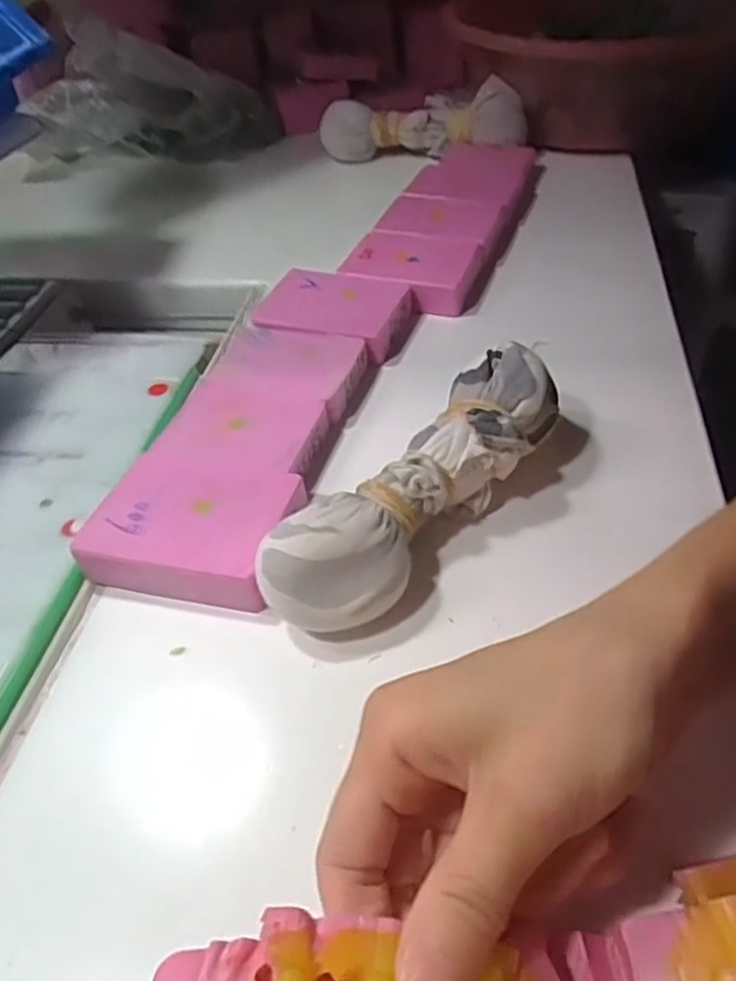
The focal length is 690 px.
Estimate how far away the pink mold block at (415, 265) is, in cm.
43.7
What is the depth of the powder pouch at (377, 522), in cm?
28.3
